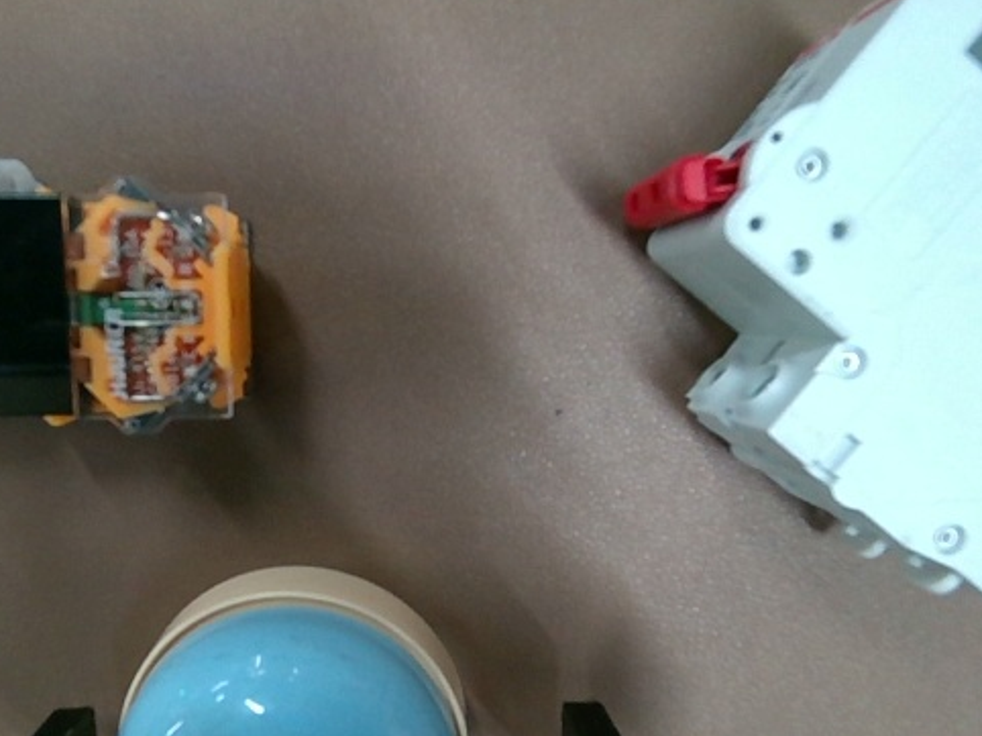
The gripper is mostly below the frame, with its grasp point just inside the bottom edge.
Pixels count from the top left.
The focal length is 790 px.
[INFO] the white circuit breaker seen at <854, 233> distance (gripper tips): 128 millimetres
